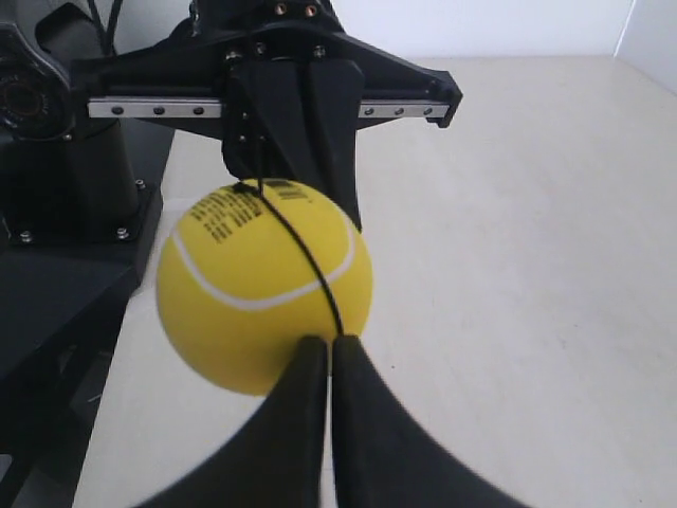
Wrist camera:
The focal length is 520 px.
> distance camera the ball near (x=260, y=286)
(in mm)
The ball near (x=260, y=286) sits about 113 mm away.
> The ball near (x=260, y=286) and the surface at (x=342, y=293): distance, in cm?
Roughly 1.9 cm in a straight line.
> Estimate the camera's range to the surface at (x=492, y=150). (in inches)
Depth: 24.3 in.
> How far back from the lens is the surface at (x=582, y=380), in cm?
That's 35.3 cm.
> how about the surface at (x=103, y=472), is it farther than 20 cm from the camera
Yes.
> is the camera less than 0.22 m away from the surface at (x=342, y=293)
Yes.
